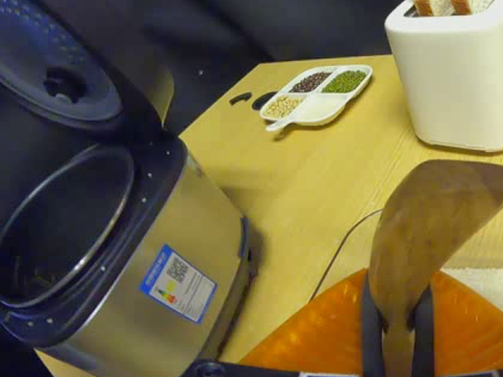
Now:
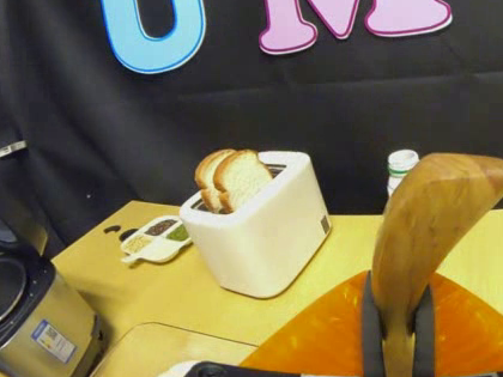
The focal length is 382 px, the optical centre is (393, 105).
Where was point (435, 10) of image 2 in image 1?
out of view
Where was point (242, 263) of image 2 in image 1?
[491, 92]
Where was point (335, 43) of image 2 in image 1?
out of view
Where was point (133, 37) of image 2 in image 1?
out of view
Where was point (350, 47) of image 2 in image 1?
out of view
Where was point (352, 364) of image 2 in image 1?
on the gripper
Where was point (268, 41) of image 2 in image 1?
out of view
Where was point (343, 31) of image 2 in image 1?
out of view
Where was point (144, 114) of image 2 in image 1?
out of view
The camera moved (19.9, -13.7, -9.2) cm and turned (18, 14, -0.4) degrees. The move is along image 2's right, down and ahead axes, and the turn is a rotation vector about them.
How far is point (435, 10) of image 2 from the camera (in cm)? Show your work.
Same point in image 1: out of view, so can't triangulate
Estimated depth ≈ 64.8 cm
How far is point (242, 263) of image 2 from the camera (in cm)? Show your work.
Same point in image 1: (491, 92)
Lens distortion: too large to triangulate
Estimated depth ≈ 42.7 cm
